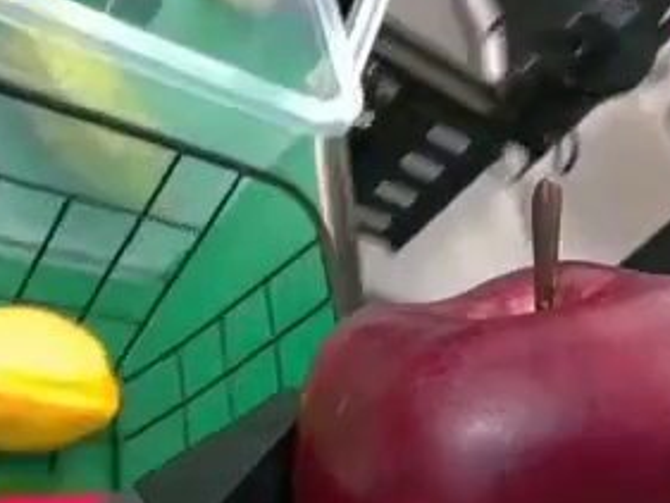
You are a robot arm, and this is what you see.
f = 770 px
| range to the dark red apple @ (563, 492) | 6.6 centimeters |
| the surface at (25, 127) distance from viewpoint | 32.0 centimeters |
| distance from camera to the surface at (654, 120) | 397.4 centimeters |
| the surface at (530, 294) vs the surface at (153, 187) nearer | the surface at (530, 294) |
